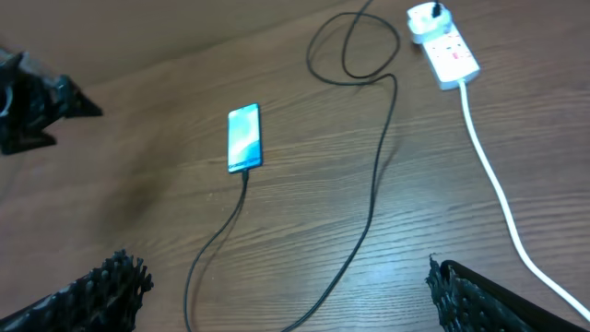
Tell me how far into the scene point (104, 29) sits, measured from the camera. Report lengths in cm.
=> 80.8
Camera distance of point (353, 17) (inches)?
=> 26.9
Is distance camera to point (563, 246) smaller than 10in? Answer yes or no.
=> No
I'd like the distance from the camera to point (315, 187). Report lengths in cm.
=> 52.6
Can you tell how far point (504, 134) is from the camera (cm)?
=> 45.2
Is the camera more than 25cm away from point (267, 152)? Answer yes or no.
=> Yes
